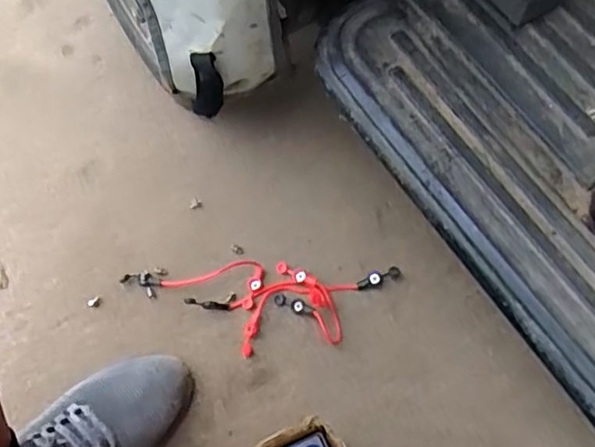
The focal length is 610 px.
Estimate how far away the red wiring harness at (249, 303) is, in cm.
68.6
